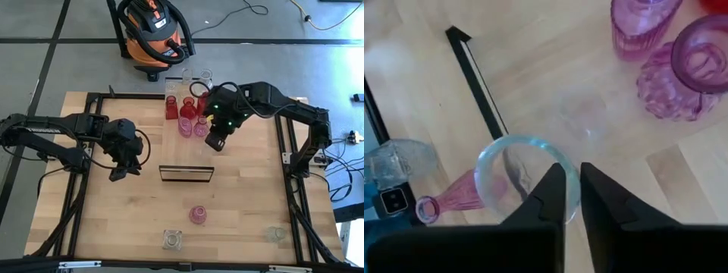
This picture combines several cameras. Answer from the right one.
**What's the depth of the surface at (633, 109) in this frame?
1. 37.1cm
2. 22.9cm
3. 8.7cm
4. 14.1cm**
2

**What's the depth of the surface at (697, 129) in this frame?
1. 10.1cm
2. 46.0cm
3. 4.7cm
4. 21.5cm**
4

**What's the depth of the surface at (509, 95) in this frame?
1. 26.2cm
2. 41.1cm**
1

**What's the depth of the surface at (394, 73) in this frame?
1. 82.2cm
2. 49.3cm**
2

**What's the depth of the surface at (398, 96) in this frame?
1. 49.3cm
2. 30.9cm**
1

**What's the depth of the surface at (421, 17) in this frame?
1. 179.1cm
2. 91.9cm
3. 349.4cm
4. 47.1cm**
4

